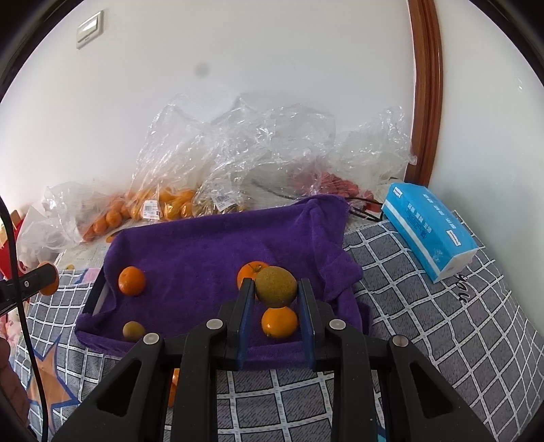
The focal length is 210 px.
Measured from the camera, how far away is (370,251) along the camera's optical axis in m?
0.267

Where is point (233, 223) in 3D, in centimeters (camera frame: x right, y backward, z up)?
(-6.4, -30.7, 1.2)

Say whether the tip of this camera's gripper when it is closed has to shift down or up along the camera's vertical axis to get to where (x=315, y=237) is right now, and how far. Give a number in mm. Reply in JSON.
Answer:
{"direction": "up", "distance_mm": 29}

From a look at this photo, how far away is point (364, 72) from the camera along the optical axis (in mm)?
329

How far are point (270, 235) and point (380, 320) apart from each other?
189mm

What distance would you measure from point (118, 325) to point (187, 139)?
32.7cm

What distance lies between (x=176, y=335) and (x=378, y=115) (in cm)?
49.0

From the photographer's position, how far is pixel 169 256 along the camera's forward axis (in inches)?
11.27

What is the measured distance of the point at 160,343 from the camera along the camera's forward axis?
0.062m

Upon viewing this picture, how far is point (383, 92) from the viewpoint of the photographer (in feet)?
1.172

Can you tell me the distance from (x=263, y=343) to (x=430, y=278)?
8.66 inches

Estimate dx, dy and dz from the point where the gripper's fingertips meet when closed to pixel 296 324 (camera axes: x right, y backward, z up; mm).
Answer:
(18, -53, -50)

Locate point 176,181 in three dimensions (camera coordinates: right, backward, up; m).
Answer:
(-0.189, -0.360, 0.096)

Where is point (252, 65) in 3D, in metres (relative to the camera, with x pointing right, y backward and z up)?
(-0.046, -0.310, 0.322)

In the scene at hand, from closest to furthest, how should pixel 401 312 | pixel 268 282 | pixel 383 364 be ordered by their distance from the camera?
1. pixel 383 364
2. pixel 268 282
3. pixel 401 312

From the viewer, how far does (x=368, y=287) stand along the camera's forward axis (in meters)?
0.227

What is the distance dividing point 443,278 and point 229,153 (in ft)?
1.205

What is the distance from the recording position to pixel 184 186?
37.0cm

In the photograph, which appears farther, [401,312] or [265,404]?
[401,312]

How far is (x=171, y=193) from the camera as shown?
358 millimetres

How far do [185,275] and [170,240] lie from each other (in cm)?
7.6

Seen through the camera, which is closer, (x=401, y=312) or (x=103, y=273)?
(x=401, y=312)

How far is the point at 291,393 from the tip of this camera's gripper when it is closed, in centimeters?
10.9

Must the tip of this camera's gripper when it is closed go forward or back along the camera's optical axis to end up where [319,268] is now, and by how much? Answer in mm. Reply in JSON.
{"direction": "forward", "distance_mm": 111}

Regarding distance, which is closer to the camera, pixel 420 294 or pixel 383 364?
pixel 383 364

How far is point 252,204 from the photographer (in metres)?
0.340

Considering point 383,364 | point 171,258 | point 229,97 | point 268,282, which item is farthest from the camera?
point 229,97
